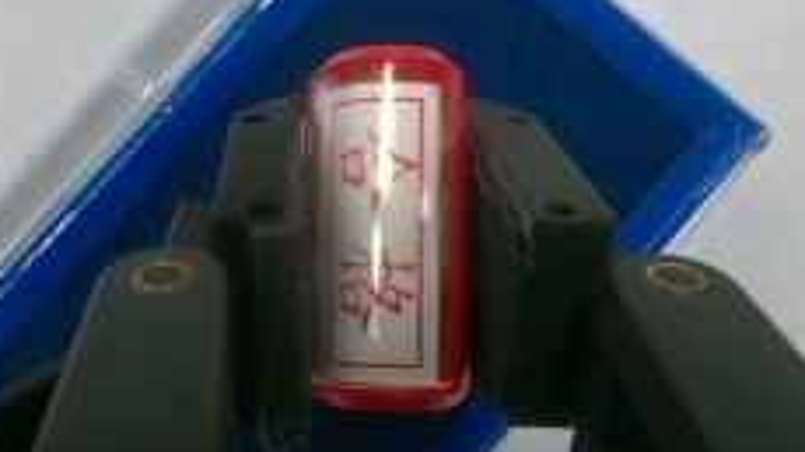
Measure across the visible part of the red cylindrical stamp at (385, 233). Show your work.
Physical span ≈ 4.8 cm
Edges: (385, 47), (385, 408)
Span in pixels = 408 − 47 = 361 px
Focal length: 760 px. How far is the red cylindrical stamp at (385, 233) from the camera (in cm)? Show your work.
Depth = focal length × physical span ÷ span in pixels = 760 × 4.8 ÷ 361 = 10.1 cm
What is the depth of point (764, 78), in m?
0.147
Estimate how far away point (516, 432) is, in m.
0.143
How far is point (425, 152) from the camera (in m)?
0.100
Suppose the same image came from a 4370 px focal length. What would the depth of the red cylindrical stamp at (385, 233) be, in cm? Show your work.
Depth = focal length × physical span ÷ span in pixels = 4370 × 4.8 ÷ 361 = 58.1 cm
